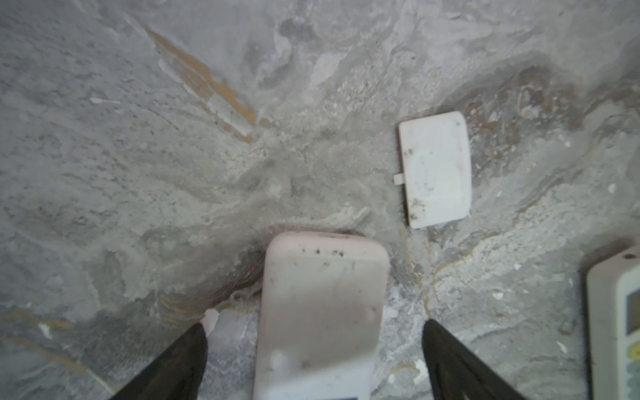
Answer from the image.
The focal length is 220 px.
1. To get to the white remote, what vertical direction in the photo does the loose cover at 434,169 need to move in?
Down.
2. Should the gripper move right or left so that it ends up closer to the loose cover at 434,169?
Right.
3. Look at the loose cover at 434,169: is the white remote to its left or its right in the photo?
Left.
